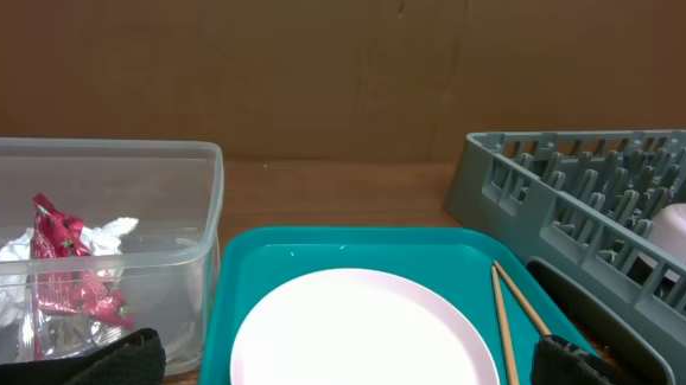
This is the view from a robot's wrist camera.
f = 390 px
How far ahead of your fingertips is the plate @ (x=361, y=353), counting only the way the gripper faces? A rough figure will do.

0.15 m.

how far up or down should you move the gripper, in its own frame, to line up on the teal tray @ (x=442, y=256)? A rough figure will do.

0.15 m down.

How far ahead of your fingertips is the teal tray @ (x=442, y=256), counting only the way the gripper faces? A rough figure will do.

0.29 m.

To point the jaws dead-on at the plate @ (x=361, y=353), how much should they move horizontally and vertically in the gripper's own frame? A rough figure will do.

0.01 m right and 0.15 m down.

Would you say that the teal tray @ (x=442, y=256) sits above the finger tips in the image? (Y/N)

Y.

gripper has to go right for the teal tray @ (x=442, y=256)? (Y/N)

Y.

